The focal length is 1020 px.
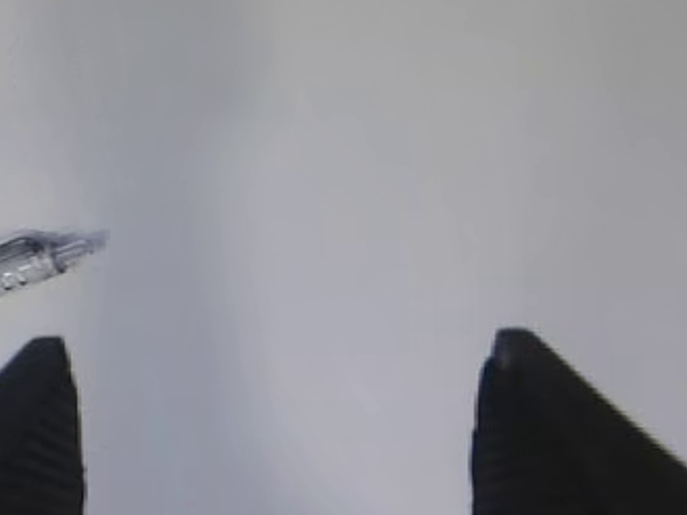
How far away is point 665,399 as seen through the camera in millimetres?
353

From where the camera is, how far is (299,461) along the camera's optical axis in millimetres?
352

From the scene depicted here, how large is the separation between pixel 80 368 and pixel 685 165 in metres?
0.211

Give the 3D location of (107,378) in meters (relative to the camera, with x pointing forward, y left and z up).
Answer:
(0.346, 0.079, -0.040)

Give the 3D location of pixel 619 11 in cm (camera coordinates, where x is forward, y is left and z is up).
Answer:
(33.4, -9.0, 8.0)

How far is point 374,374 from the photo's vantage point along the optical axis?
1.145 ft

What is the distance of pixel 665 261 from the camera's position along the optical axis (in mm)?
347

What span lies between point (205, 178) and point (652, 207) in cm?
14.7

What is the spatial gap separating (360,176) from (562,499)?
25.1 cm

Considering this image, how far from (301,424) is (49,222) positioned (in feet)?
0.355

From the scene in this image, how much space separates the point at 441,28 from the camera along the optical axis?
33.2 centimetres

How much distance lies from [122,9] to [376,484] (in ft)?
0.589

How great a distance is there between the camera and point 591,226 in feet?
1.129

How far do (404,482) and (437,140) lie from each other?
0.377 feet

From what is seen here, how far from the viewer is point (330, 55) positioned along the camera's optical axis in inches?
13.09

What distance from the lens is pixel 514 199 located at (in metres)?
0.342

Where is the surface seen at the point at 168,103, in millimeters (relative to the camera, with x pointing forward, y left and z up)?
(333, 58, 51)

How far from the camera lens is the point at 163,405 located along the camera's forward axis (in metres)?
0.348
